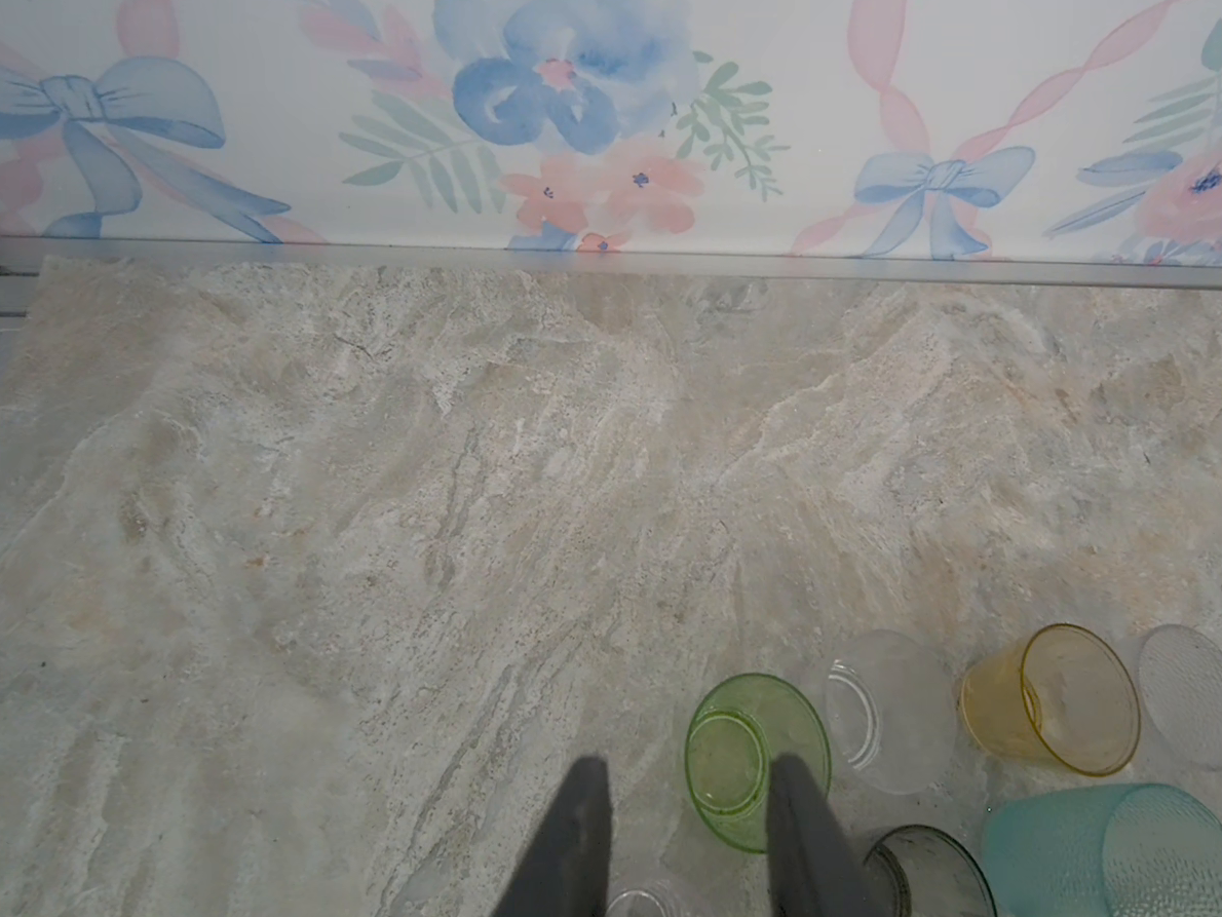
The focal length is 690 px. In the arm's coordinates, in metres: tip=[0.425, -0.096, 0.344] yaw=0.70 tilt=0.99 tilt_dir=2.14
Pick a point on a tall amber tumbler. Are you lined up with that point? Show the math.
Tall amber tumbler: at (1051, 705)
Spot straight below the gripper: (578, 799)
Error right in the picture ≈ 0.248 m
Error up in the picture ≈ 0.042 m
Picture right, in the arm's axes = (cos(yaw), sin(yaw)) = (cos(0.70), sin(0.70)) = (0.765, 0.644)
Picture up, in the arm's axes = (-sin(yaw), cos(yaw)) = (-0.644, 0.765)
Move = error right × picture right + error up × picture up = 0.248 × (0.765, 0.644) + 0.042 × (-0.644, 0.765) = (0.163, 0.192) m
Goal = tip + move = (0.425, -0.096) + (0.163, 0.192) = (0.588, 0.096) m
Length of the move = √(0.163² + 0.192²) = 0.252 m
Lined up (within 0.02 m)? 0.252 ≥ 0.02, so no
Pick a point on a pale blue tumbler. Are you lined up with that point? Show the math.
Pale blue tumbler: at (1112, 864)
Spot straight below the gripper: (578, 799)
Error right in the picture ≈ 0.237 m
Error up in the picture ≈ -0.024 m
Picture right, in the arm's axes = (cos(yaw), sin(yaw)) = (cos(0.70), sin(0.70)) = (0.765, 0.644)
Picture up, in the arm's axes = (-sin(yaw), cos(yaw)) = (-0.644, 0.765)
Move = error right × picture right + error up × picture up = 0.237 × (0.765, 0.644) + (-0.024) × (-0.644, 0.765) = (0.197, 0.134) m
Goal = tip + move = (0.425, -0.096) + (0.197, 0.134) = (0.622, 0.038) m
Length of the move = √(0.197² + 0.134²) = 0.238 m
Lined up (within 0.02 m)? 0.238 ≥ 0.02, so no
